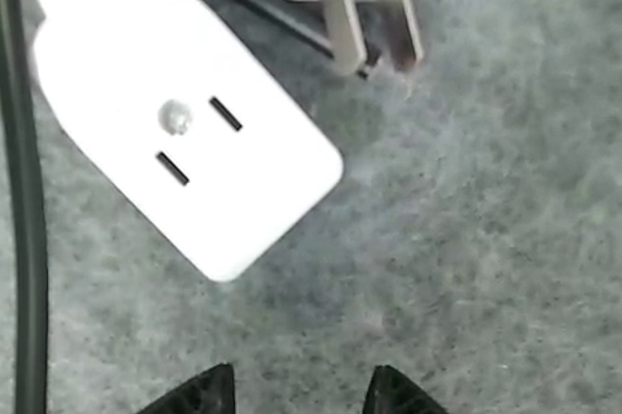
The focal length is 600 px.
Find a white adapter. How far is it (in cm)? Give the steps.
Location: (148, 82)
Edge pixels: (93, 160), (232, 34)
Size in pixels = sqrt((232 - 93)^2 + (160 - 34)^2) = 188 px
Real size ≈ 3.0 cm
Depth = focal length * real size / size in pixels = 600 * 3.0 / 188 = 9.6 cm
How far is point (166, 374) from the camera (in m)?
0.128
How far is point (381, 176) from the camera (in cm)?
12.0
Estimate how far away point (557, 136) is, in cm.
12.1
